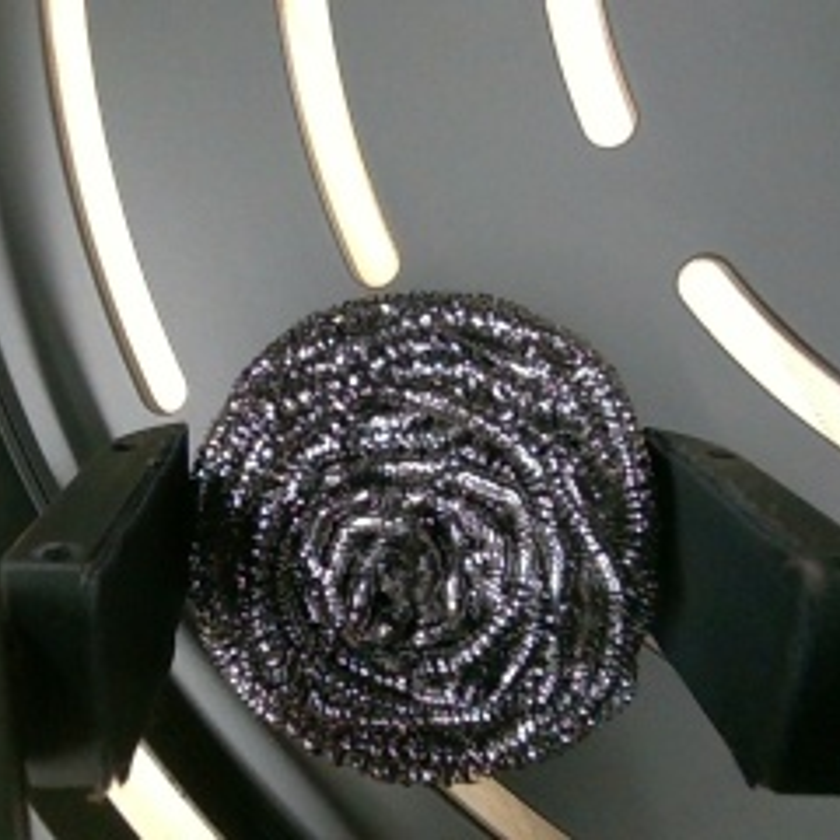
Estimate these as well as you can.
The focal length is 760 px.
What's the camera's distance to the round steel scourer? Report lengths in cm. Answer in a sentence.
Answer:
Seen from the camera, the round steel scourer lies at a depth of 7.1 centimetres.
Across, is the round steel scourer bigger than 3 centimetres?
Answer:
yes
